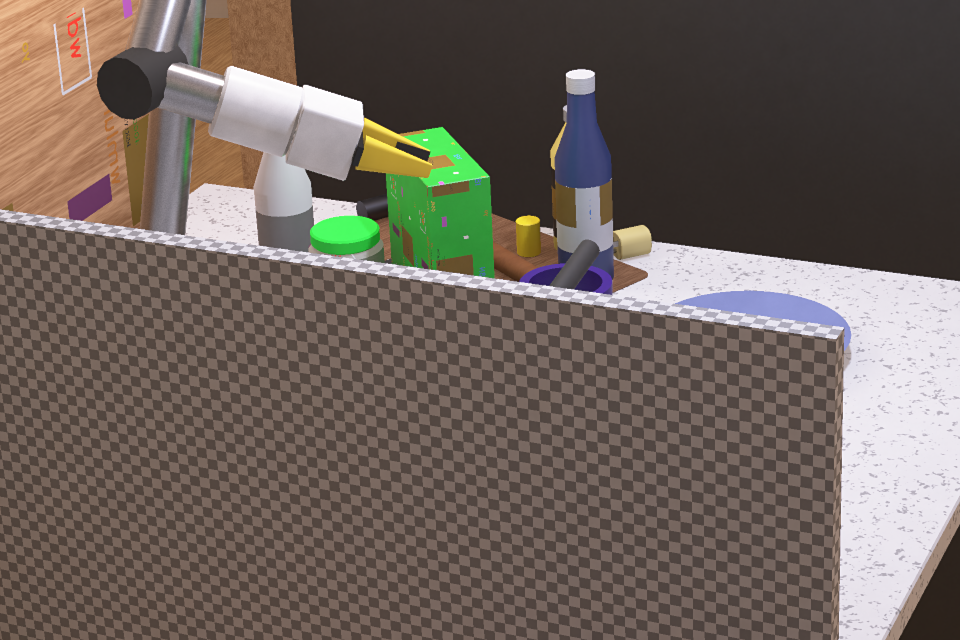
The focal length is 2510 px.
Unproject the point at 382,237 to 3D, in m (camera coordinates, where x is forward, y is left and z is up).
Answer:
(2.835, 0.110, 0.093)

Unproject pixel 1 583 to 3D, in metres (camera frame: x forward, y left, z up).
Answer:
(2.154, 0.411, -0.226)

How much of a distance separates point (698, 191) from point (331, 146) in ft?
2.842

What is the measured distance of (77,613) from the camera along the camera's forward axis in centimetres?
213.2

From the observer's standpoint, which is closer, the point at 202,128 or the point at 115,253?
the point at 115,253

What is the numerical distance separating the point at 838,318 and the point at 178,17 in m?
0.737

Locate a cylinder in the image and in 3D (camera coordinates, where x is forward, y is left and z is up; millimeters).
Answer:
(528, 236), at (2754, -53, 92)

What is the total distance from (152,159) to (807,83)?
33.94 inches

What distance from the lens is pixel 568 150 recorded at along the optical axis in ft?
8.627

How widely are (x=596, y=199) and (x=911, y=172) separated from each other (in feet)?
1.552

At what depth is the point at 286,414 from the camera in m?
1.951

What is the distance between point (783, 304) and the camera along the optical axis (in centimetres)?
258.4

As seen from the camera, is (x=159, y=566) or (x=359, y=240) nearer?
(x=159, y=566)

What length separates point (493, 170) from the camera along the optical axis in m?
3.154

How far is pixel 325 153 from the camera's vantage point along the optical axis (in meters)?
2.281

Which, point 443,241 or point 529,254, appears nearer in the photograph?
point 443,241

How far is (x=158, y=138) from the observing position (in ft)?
7.971

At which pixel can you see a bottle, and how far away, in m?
(583, 176), 2.630 m

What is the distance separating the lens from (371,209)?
9.389 ft
